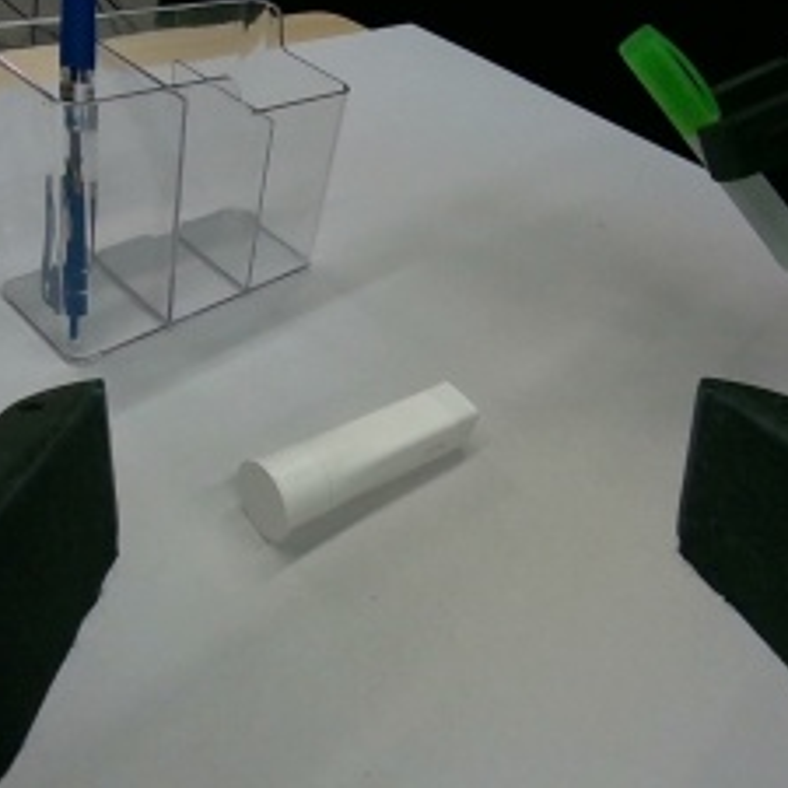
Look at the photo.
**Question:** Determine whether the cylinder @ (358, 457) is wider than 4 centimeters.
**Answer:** no

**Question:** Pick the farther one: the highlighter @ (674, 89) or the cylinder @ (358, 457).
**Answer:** highlighter

